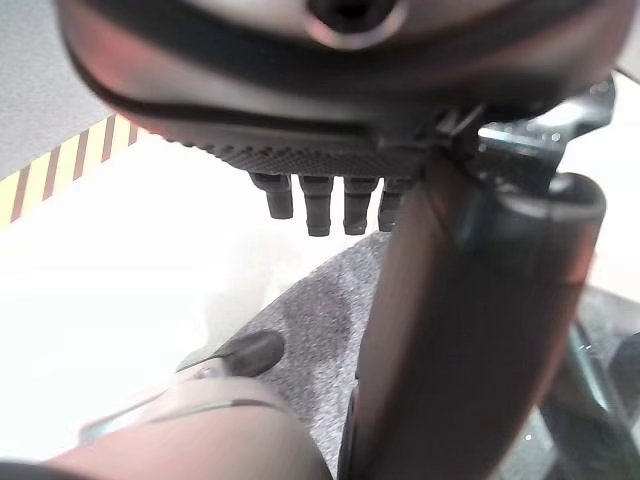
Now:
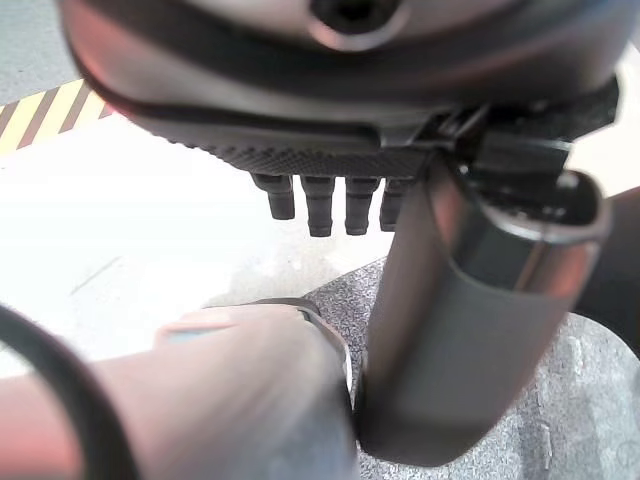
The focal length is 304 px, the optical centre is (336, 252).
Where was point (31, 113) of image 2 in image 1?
out of view
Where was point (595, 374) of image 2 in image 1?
hidden
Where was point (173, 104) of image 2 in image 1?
on the gripper
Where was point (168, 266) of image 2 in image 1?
[88, 357]
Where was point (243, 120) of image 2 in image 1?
on the gripper
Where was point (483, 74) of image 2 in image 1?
on the gripper
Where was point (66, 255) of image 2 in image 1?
out of view
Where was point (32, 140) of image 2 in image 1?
out of view
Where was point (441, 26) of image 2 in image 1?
on the gripper
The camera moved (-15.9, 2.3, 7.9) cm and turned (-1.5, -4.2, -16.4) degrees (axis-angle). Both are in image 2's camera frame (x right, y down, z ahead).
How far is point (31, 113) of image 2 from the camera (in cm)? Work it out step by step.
Match in image 1: out of view, so can't triangulate
Estimated depth ≈ 47.8 cm
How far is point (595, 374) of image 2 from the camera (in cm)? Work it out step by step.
Match in image 1: hidden, so can't triangulate
Estimated depth ≈ 65.5 cm
